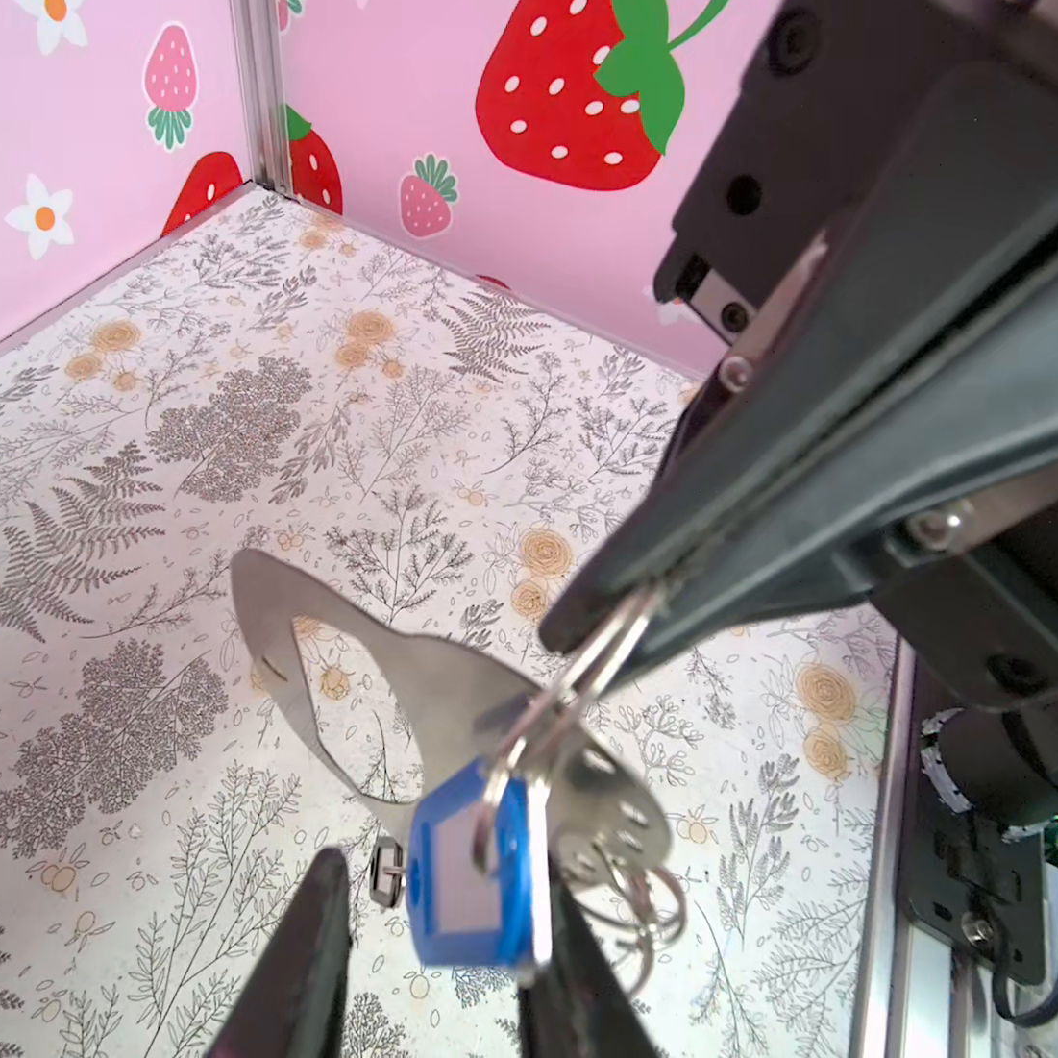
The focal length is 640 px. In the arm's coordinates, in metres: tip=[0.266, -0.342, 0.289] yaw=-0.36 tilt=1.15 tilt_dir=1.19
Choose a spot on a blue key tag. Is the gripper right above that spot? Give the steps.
Blue key tag: pixel (504, 916)
Spot straight below the gripper: (430, 883)
Error right in the picture ≈ 0.007 m
Error up in the picture ≈ -0.007 m
Picture right, in the arm's axes = (cos(yaw), sin(yaw)) = (cos(-0.36), sin(-0.36)) = (0.936, -0.352)
Picture up, in the arm's axes = (-sin(yaw), cos(yaw)) = (0.352, 0.936)
Move = error right × picture right + error up × picture up = 0.007 × (0.936, -0.352) + (-0.007) × (0.352, 0.936) = (0.004, -0.009) m
Target = tip + move = (0.266, -0.342) + (0.004, -0.009) = (0.270, -0.351) m
Distance to move = √(0.004² + (-0.009)²) = 0.010 m
Lined up (within 0.02 m)? 0.010 < 0.02, so yes
